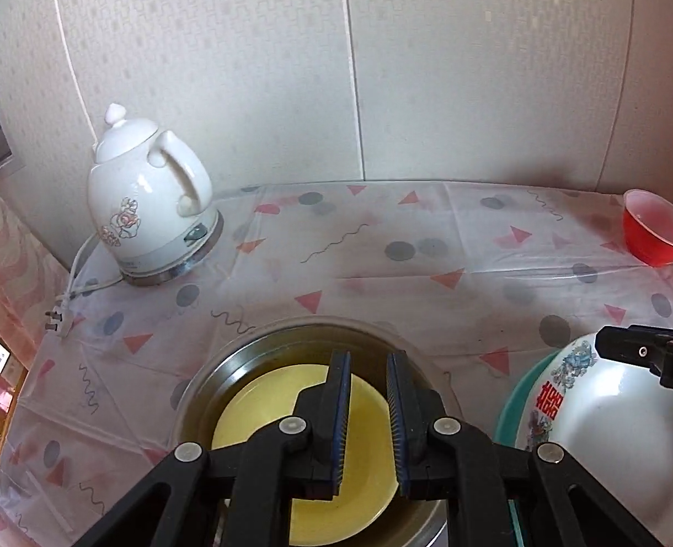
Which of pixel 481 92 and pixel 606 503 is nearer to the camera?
pixel 606 503

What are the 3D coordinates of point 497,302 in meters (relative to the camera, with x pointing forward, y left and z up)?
(0.282, -0.145, -0.026)

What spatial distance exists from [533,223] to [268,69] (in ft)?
1.206

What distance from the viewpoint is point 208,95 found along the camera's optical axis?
0.370 m

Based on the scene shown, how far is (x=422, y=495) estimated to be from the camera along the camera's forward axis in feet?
0.216

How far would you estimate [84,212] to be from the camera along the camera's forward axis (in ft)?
1.621

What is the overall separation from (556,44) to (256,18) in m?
0.369

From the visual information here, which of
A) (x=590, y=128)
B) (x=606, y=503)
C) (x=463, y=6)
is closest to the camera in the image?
(x=606, y=503)

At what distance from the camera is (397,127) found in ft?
1.317

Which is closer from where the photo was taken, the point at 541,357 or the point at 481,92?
the point at 541,357

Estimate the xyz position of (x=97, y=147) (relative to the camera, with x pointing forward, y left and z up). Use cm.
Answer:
(28.9, 27.0, 13.7)

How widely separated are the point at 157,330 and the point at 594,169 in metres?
0.642

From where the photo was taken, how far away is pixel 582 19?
250 mm

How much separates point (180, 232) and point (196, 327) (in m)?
0.109

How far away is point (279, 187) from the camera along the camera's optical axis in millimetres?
457

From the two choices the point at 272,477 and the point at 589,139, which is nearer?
the point at 272,477

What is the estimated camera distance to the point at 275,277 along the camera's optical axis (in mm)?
340

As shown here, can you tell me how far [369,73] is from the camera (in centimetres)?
35.1

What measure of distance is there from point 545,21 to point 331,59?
275 millimetres

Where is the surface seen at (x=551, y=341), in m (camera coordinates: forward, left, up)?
(0.243, -0.182, -0.059)

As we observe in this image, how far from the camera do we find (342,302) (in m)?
0.306

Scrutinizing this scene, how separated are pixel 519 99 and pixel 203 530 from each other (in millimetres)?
489

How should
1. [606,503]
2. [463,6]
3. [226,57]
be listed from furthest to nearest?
[226,57] → [463,6] → [606,503]
